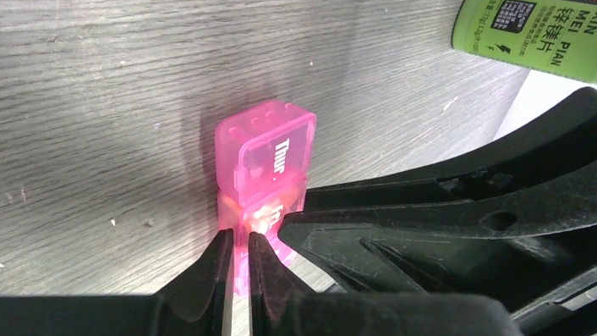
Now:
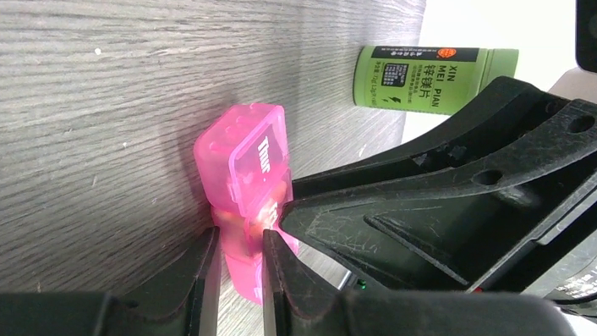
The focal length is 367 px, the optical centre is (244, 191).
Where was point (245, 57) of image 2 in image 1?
out of view
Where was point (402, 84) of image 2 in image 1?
[518, 29]
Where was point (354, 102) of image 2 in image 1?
[451, 45]
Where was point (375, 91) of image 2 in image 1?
[480, 34]
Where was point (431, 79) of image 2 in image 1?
[561, 28]
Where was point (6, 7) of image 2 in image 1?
out of view
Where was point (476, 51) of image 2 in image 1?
out of view
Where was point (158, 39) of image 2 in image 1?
out of view
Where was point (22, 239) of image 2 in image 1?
[3, 145]
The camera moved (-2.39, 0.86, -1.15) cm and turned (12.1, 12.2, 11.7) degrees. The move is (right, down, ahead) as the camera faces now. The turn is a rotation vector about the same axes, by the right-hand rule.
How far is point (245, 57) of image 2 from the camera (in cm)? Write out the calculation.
In image 1: out of view, so can't triangulate
Depth by eye ≈ 15.1 cm
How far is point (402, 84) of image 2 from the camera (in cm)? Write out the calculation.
In image 1: (518, 29)
Lens distortion: small
Without the rotation = (518, 29) rotated by (-12.1, -12.2, -11.7) degrees = (374, 92)
Disparity in x = 374 - 402 = -28 px
Pixels from centre = 374 - 244 = 130 px
Depth = (focal length · move right - pixels from centre · move ahead) / disparity = (367 · (-2.39) - 130 · (-1.15)) / (-28) = (-877.13 - (-149.5)) / (-28) = -727.63 / (-28) = 26.0 cm
